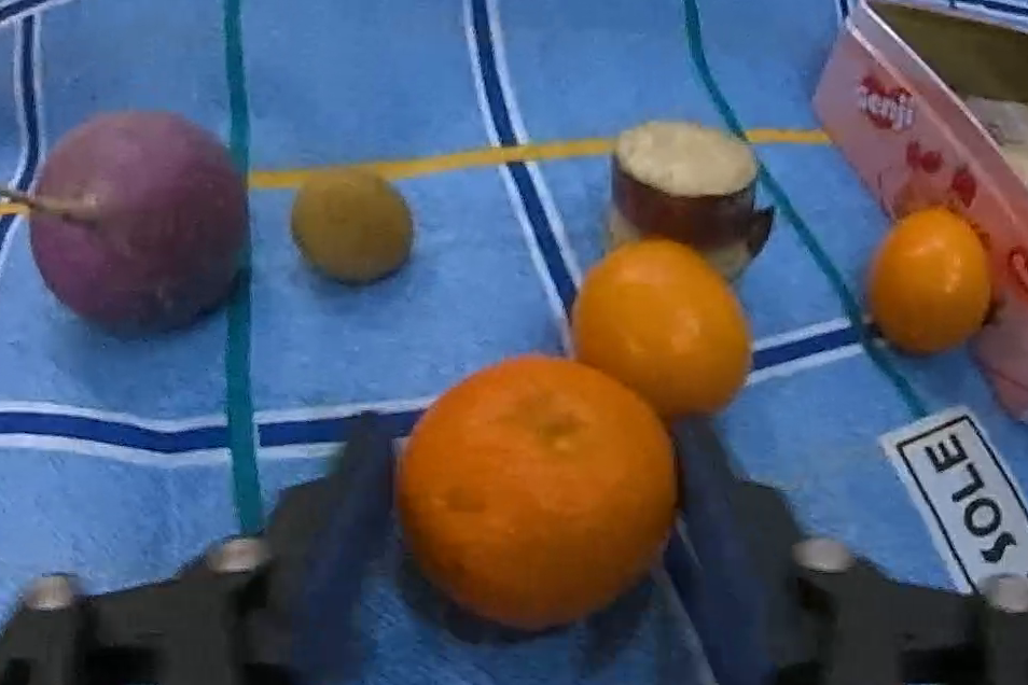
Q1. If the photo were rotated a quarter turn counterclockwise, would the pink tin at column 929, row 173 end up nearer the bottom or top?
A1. Top

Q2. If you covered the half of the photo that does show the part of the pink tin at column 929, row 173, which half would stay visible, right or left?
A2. Left

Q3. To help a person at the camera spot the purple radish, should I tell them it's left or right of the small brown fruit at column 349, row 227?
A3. Left

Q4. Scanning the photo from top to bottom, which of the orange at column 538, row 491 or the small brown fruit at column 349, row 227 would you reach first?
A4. The small brown fruit

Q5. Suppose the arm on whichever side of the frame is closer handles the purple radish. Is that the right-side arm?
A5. No

